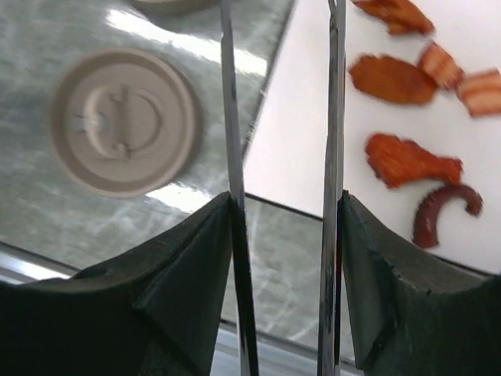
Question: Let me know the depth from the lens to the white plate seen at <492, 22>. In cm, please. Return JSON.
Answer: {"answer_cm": 29.4}

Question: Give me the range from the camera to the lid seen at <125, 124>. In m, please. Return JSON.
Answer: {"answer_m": 0.295}

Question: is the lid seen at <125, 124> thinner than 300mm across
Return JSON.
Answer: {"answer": true}

